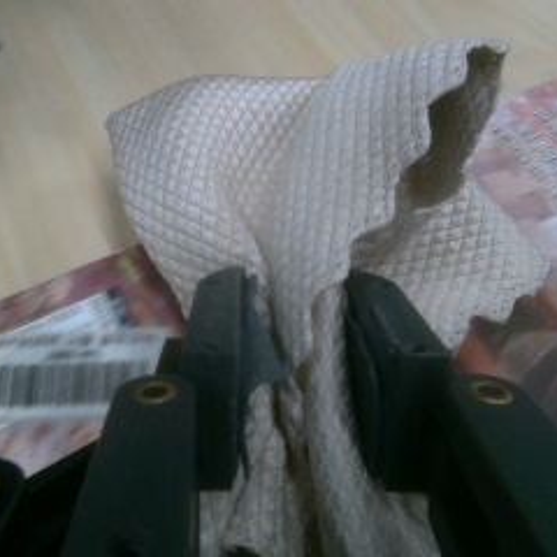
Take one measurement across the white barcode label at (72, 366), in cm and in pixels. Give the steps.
True size ~ 1.8 cm
Opposite edges: (71, 332), (75, 415)
Apparent size = sqrt((75 - 71)**2 + (415 - 332)**2) = 83 px
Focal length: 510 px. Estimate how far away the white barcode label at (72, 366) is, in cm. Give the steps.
Depth = focal length * true size / apparent size = 510 * 1.8 / 83 = 11.1 cm
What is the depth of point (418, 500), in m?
0.078
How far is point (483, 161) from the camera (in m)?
0.144
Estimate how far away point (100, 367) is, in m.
0.109
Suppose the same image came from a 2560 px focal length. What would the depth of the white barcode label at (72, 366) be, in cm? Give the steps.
Depth = focal length * true size / apparent size = 2560 * 1.8 / 83 = 55.5 cm
